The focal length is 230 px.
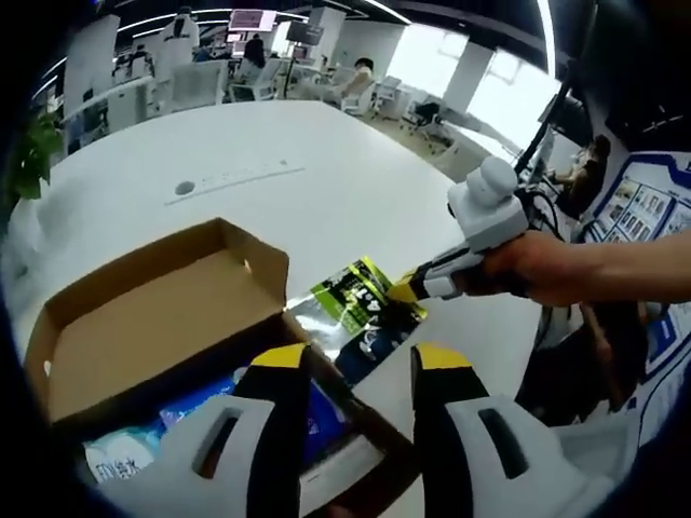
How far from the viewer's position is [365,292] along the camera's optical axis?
28.7 centimetres

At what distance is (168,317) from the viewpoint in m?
0.137

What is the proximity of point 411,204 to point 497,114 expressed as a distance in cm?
489.4

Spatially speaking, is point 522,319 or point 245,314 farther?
point 522,319

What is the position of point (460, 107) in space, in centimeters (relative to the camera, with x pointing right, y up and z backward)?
(224.4, 307.5, -381.8)

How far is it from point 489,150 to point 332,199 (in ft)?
6.669

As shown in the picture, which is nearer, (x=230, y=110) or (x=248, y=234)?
(x=248, y=234)

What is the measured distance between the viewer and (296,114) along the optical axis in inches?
27.44

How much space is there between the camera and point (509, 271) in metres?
0.172

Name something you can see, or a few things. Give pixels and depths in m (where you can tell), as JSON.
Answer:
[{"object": "brown cardboard box", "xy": [162, 324]}, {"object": "pouch", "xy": [357, 313], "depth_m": 0.264}, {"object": "wide white table", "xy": [324, 183], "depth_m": 0.428}]

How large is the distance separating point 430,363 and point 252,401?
76mm

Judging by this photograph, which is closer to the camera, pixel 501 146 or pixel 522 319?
pixel 522 319

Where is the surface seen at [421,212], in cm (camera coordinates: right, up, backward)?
(13.8, 8.2, -46.2)

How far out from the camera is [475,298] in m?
0.338

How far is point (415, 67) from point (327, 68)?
2497 millimetres

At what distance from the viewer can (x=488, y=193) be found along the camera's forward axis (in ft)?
0.527

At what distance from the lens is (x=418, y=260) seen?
0.359m

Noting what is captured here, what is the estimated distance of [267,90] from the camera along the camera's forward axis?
205.6 cm
